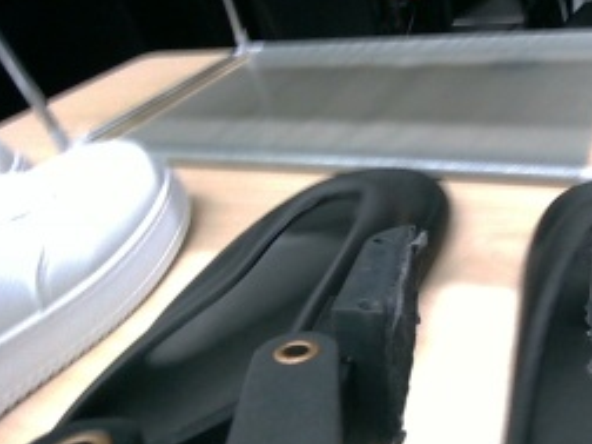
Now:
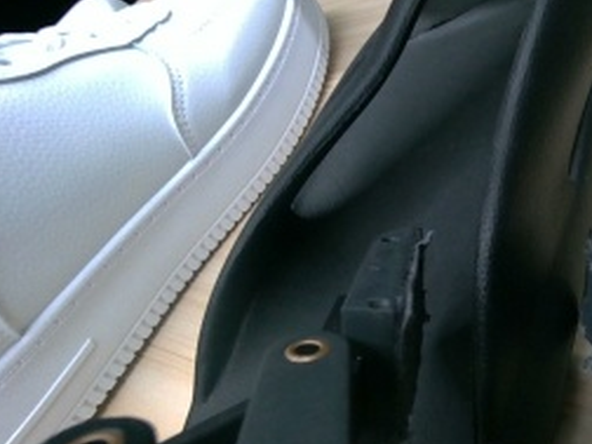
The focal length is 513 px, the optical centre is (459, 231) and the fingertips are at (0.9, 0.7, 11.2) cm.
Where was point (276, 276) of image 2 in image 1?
[111, 410]
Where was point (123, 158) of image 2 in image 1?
out of view
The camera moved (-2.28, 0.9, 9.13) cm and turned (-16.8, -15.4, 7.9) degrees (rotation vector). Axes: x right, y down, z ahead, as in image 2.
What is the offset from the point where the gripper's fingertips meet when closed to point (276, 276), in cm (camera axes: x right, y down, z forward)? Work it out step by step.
Same point in image 1: (111, 410)
Lens distortion: too large to triangulate
Depth: about 16.1 cm
Right of the camera = (x - centre x) * depth / focal length = (276 - 459) * 16.1 / 513 = -5.7 cm
Down from the camera = (y - centre y) * depth / focal length = (276 - 231) * 16.1 / 513 = 1.4 cm
From the fingertips = (right, down, depth) - fingertips = (-5.7, 1.4, 16.1) - (0.9, 0.7, 11.2) = (-6.6, 0.7, 4.9) cm
Would the fingertips close on that exact spot? no
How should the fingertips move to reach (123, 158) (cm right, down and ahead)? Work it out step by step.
Same point in image 1: out of view, so can't triangulate
Depth: about 17.7 cm
Right of the camera = (x - centre x) * depth / focal length = (123 - 459) * 17.7 / 513 = -11.6 cm
Down from the camera = (y - centre y) * depth / focal length = (158 - 231) * 17.7 / 513 = -2.5 cm
From the fingertips = (right, down, depth) - fingertips = (-11.6, -2.5, 17.7) - (0.9, 0.7, 11.2) = (-12.5, -3.2, 6.5) cm
Would the fingertips close on that exact spot? no
